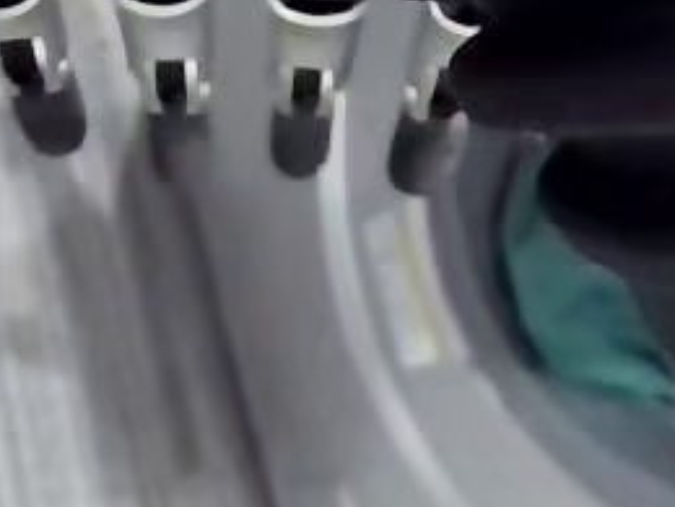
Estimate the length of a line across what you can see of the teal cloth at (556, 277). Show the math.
Real size: about 11.2 cm
Edge pixels: (510, 198), (629, 402)
Size in pixels = sqrt((629 - 510)^2 + (402 - 198)^2) = 236 px
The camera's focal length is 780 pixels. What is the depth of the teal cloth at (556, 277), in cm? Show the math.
Distance = focal length * real size / size in pixels = 780 * 11.2 / 236 = 37.0 cm
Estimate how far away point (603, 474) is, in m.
0.37
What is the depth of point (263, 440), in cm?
65.1
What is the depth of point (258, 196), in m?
0.58
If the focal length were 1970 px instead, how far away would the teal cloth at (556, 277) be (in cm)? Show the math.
Distance = focal length * real size / size in pixels = 1970 * 11.2 / 236 = 93.5 cm
